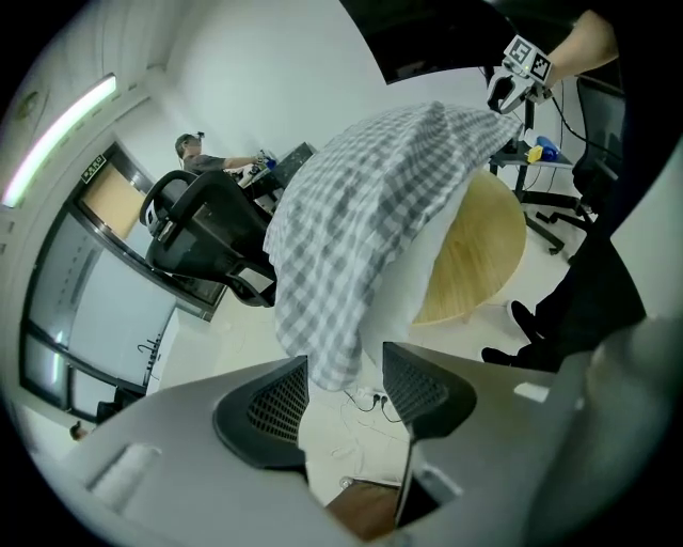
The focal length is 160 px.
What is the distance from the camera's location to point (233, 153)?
1.477m

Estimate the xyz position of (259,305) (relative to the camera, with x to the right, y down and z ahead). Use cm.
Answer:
(-48.4, 20.9, 85.5)

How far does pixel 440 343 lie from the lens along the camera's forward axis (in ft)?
2.399

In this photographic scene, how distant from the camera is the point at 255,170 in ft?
5.069

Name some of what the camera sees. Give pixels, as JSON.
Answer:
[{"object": "white pillow", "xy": [416, 279]}]

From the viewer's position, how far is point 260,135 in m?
1.211

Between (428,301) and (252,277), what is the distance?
2.404 feet

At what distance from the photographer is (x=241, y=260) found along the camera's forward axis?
2.037 feet

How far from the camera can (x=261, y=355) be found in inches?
48.19

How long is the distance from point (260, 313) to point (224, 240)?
1156 millimetres

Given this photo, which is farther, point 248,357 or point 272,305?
point 248,357

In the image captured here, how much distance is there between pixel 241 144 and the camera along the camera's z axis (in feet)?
4.422

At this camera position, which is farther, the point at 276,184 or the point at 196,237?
the point at 276,184

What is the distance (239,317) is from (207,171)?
5.787ft

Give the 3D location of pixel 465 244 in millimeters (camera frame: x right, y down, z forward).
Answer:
(231, -47, 261)

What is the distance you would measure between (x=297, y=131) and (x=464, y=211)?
59.58 inches

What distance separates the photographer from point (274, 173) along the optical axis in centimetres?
102.6

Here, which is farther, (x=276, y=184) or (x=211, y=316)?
(x=211, y=316)
